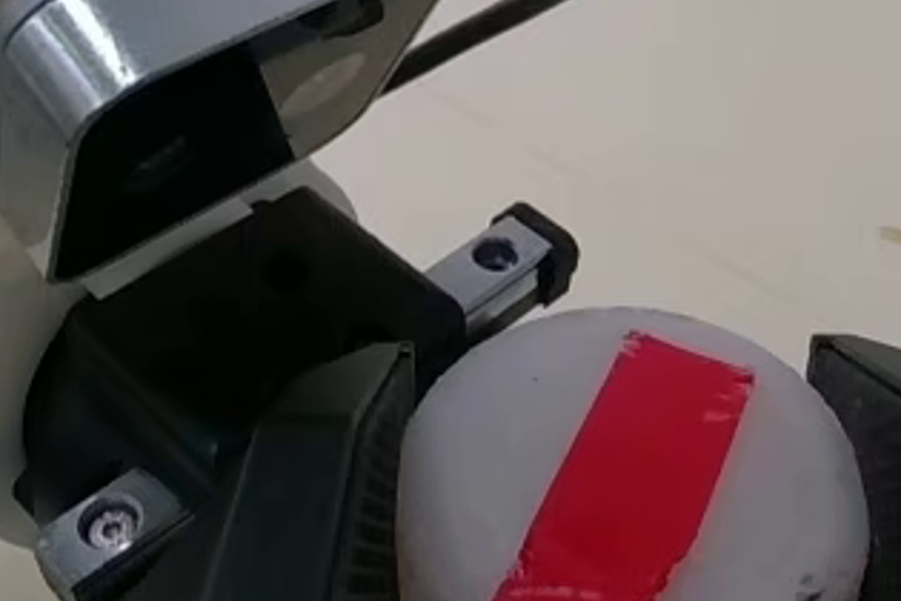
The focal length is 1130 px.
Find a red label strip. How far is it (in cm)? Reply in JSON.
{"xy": [613, 530], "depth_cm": 8.2}
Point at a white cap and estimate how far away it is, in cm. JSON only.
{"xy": [727, 550], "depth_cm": 8.1}
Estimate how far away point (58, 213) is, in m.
0.096
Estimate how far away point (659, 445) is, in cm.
8.8
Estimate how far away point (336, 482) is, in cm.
7.3
